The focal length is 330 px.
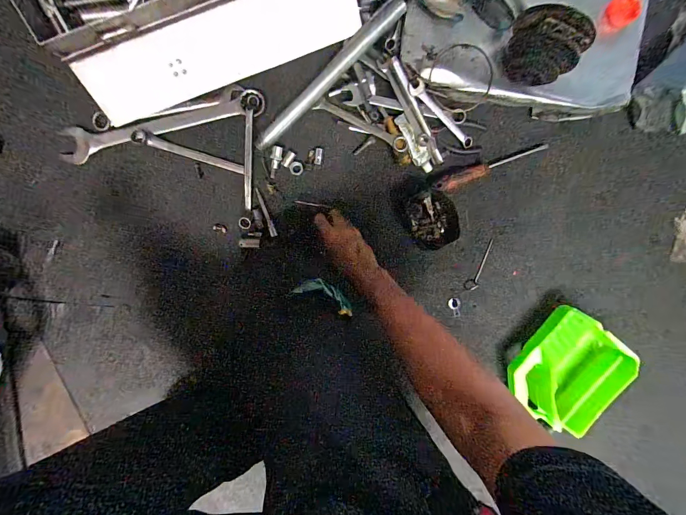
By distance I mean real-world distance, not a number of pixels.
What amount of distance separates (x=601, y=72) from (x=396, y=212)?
1.339 feet

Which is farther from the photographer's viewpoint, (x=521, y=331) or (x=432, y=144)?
(x=521, y=331)

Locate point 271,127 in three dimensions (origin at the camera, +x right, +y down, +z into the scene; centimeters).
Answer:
(-12.5, -22.6, 56.7)

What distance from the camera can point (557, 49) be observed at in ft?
1.511

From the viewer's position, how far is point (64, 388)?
610 millimetres

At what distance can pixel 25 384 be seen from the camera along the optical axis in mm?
602

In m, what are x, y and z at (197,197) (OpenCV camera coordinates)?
(-0.265, -0.110, 0.594)

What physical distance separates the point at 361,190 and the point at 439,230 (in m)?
0.158

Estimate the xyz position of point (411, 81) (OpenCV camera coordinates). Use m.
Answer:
(0.114, -0.294, 0.543)

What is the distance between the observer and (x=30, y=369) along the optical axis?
1.987ft

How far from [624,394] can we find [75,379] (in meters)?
0.985

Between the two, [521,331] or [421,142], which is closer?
[421,142]

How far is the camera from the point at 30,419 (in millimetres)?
605

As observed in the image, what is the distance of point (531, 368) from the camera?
589 millimetres

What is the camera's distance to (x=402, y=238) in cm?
58.0

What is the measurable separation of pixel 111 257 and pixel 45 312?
0.159 metres

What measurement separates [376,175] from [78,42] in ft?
1.599

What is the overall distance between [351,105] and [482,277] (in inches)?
15.82

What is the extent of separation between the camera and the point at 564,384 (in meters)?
0.670

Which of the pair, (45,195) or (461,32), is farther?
(45,195)

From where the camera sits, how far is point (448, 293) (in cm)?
63.2
